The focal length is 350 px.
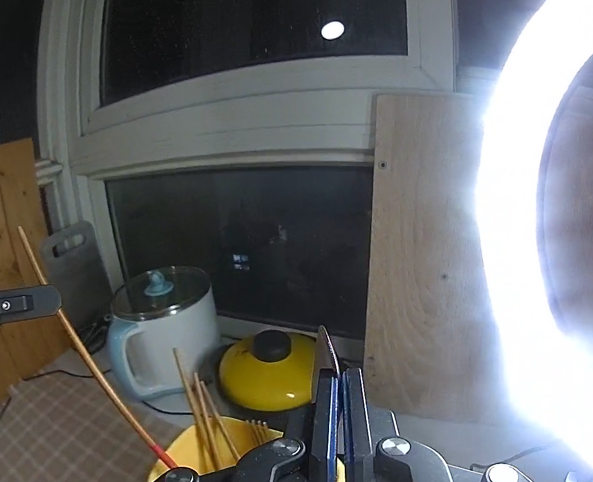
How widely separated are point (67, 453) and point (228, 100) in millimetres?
553

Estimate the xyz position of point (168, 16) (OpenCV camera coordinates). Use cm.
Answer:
(-23.4, -39.8, 48.2)

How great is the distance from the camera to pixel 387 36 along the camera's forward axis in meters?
0.371

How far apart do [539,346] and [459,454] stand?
0.992ft

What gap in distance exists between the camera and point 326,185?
0.500 metres

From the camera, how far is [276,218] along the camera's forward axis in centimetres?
55.2

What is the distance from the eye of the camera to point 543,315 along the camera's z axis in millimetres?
131

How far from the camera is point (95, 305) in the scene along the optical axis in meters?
0.696

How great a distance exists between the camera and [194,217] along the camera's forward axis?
2.029 ft

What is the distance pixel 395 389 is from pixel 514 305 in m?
0.317

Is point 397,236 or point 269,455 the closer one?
point 269,455

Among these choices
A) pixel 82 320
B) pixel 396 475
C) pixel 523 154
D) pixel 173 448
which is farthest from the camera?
pixel 82 320

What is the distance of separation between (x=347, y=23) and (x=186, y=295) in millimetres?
432

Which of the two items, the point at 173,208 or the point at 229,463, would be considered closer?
the point at 229,463

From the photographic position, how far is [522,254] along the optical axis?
0.137 m

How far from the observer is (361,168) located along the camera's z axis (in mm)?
469

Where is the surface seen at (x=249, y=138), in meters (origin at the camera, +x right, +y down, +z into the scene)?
(-0.067, -0.140, 0.457)

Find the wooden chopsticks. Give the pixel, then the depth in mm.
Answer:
(204, 422), 257 mm

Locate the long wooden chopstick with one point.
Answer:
[83,349]
